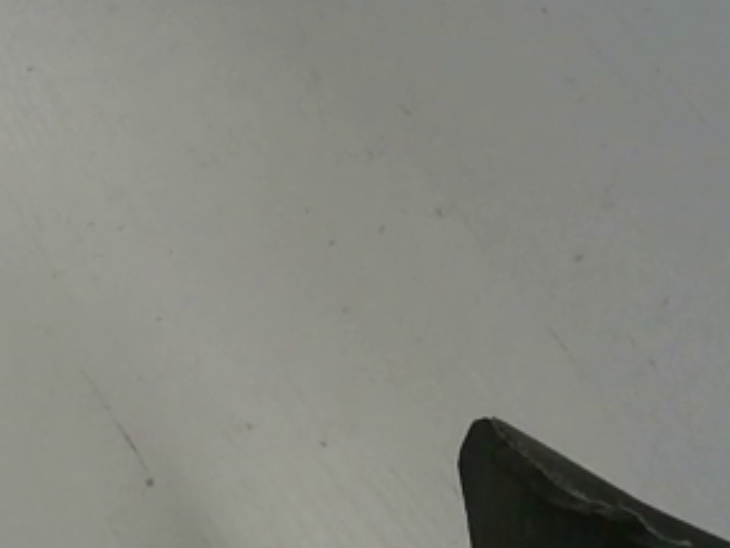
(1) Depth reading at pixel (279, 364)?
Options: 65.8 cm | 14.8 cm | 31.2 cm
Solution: 31.2 cm
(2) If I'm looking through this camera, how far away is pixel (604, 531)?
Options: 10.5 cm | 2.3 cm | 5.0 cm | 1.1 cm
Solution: 10.5 cm
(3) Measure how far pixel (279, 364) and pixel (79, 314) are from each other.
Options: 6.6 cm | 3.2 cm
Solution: 6.6 cm
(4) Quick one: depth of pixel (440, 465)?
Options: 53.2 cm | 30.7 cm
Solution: 30.7 cm
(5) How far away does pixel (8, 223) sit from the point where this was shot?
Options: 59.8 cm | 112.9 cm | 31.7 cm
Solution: 31.7 cm
